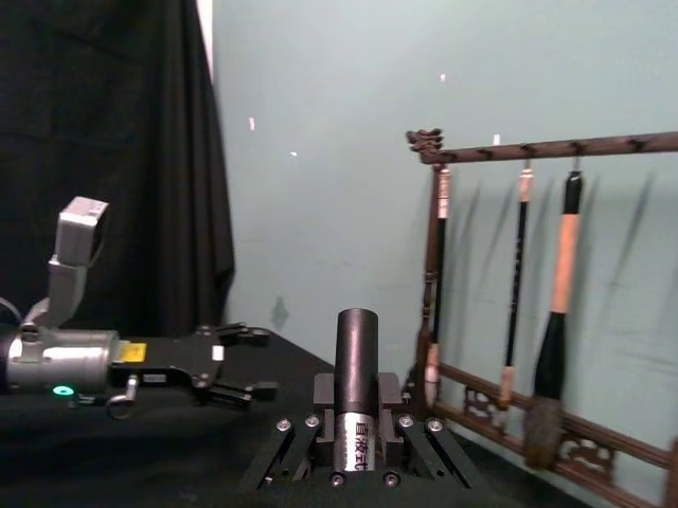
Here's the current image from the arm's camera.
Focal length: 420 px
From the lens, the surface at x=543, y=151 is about 35 centimeters away.
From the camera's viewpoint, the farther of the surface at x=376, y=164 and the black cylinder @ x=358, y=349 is the surface at x=376, y=164.
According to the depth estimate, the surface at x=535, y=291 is 43 centimeters from the camera.
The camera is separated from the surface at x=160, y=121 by 96 centimeters.
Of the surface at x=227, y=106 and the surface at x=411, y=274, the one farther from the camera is the surface at x=227, y=106.
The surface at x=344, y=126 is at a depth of 67 centimeters.
